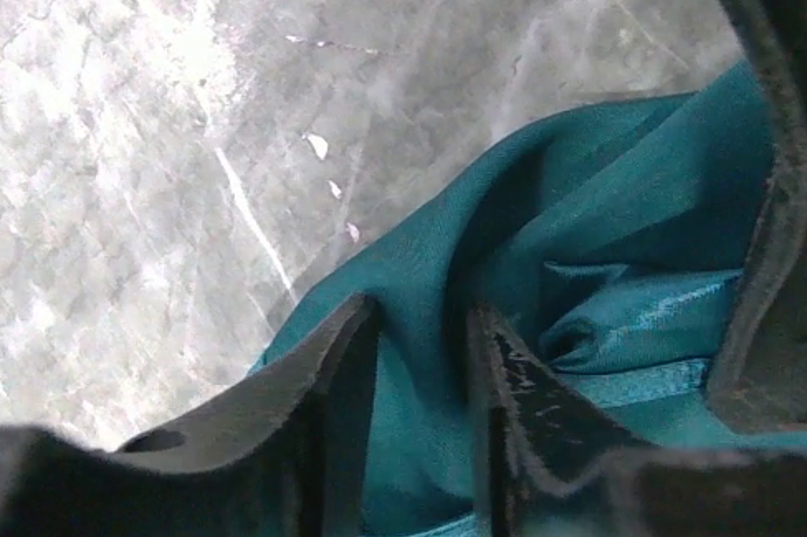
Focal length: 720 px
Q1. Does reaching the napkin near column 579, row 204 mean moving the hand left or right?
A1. Right.

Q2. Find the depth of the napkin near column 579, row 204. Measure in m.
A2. About 0.14 m.

